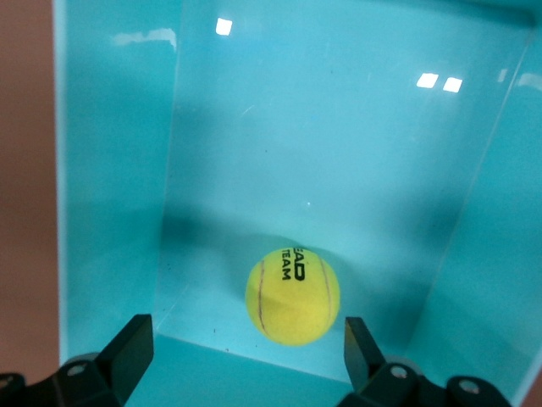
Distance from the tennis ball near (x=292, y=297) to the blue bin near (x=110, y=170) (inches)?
5.0 in.
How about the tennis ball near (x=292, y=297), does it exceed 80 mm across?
Nope.
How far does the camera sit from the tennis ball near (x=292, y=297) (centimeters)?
19.9 cm.
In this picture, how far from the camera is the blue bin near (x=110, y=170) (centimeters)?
18.1 cm.
